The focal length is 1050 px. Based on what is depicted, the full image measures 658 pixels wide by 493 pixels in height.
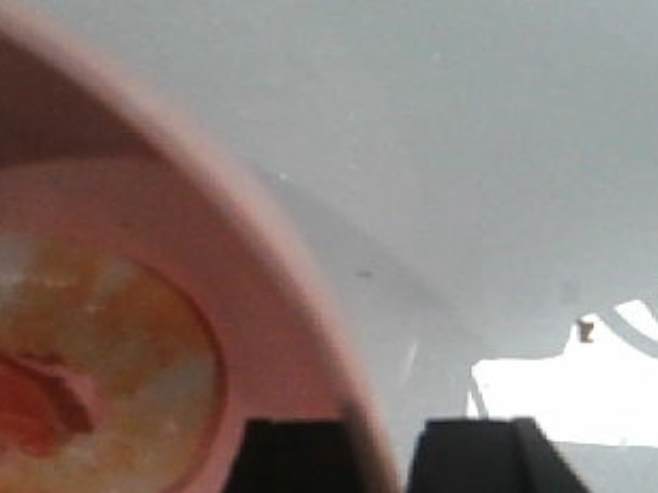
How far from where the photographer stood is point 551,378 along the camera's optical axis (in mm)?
164

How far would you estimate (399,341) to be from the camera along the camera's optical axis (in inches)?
6.42

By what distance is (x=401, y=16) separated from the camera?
15.0 cm

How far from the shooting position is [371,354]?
0.538ft

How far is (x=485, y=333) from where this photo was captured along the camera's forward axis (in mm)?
162

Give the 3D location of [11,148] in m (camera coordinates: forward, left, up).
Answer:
(0.161, 0.048, 0.015)

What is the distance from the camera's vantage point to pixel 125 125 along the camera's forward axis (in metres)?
0.163

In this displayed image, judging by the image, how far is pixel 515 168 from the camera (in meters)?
0.155

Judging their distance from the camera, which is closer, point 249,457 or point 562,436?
point 249,457

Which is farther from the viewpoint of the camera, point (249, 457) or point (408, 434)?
point (408, 434)

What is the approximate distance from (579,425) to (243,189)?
0.064m

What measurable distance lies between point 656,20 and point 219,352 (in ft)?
0.267

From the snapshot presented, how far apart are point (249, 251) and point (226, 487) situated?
0.068 m

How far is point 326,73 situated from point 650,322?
2.45 inches

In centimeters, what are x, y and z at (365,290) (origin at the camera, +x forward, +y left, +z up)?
(16.1, -0.6, -0.7)

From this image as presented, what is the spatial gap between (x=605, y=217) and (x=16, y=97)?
0.089 m

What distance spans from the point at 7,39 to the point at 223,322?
5.2cm

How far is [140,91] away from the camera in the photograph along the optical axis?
0.156m

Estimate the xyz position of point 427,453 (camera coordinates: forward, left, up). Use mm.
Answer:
(104, -10, -20)

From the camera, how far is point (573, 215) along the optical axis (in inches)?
6.16
